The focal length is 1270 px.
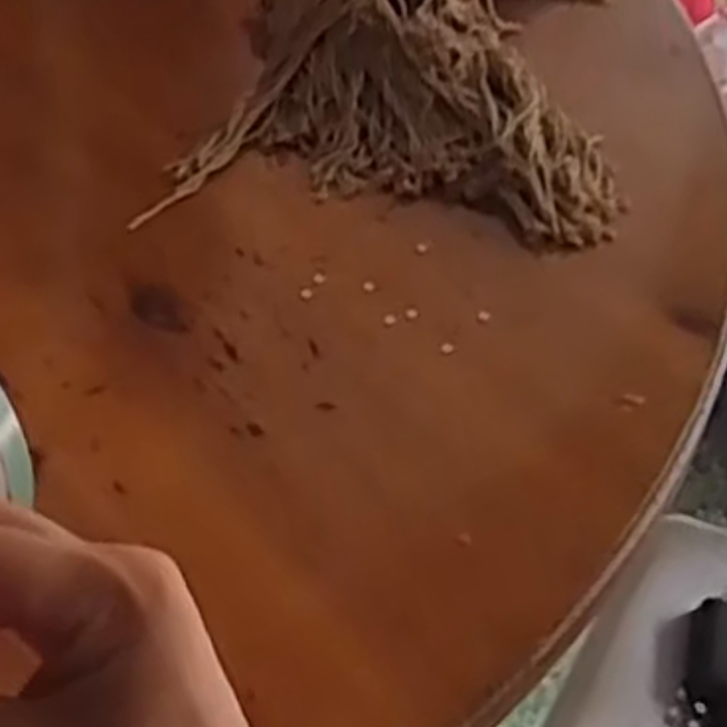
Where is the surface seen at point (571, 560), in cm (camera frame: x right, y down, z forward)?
(7.9, 7.4, 48.6)

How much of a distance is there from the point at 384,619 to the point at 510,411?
12.8 centimetres

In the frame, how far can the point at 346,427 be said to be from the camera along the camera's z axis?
1.725 ft

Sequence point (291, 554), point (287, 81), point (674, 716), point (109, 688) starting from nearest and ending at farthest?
point (109, 688), point (291, 554), point (287, 81), point (674, 716)

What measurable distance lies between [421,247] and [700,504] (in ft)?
3.409

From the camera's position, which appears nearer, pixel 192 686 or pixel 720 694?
pixel 192 686

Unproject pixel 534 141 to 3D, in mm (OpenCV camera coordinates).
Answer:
(87, -113, 656)

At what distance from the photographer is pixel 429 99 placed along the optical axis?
0.673 metres

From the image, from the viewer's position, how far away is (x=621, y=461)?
1.720 ft

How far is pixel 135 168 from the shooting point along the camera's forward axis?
2.094 feet

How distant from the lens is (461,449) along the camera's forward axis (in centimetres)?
52.7

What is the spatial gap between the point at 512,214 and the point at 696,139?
13.6 cm

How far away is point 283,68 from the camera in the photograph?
68.8cm

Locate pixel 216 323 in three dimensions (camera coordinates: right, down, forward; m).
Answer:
(-0.065, -0.018, 0.561)

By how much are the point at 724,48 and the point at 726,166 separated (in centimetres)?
125.2

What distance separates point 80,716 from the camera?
24.1cm

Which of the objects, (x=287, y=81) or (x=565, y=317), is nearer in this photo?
(x=565, y=317)

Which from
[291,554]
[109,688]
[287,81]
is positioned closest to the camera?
[109,688]

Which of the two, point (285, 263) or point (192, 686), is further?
point (285, 263)

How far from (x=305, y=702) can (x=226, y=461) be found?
0.367ft

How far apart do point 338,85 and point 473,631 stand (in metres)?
0.334

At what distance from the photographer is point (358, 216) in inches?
24.90

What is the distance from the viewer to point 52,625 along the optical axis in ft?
0.815
